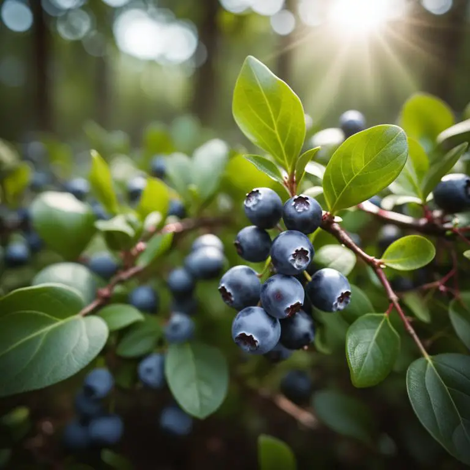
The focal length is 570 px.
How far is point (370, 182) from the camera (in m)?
0.149
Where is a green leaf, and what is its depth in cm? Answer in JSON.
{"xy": [268, 113], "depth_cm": 15.4}
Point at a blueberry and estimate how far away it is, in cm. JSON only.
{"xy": [255, 330], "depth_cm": 14.0}
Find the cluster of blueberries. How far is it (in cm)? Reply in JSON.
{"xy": [284, 289], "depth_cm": 13.8}
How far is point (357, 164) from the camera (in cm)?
14.9
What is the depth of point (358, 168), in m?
0.149
